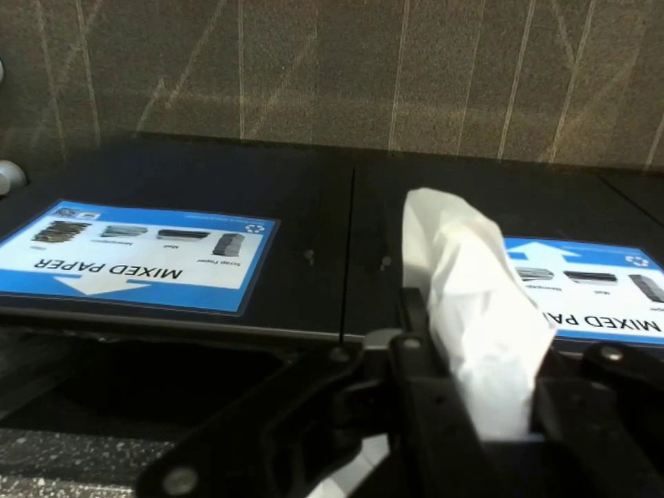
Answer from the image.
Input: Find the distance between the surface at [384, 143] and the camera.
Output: 101.7 centimeters
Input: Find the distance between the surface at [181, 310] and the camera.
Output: 46.0 centimeters
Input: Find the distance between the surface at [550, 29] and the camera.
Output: 90.0 centimeters
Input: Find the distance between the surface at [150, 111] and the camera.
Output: 102.7 centimeters
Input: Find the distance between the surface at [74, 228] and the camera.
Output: 59.1 centimeters
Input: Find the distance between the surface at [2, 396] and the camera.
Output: 56.8 centimeters
